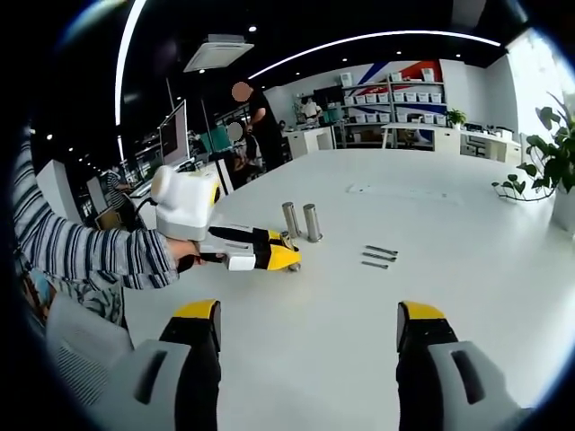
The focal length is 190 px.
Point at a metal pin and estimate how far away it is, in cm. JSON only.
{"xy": [314, 235], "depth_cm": 32.4}
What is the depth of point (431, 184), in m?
0.439
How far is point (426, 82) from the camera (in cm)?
304.0
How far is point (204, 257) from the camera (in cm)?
19.5
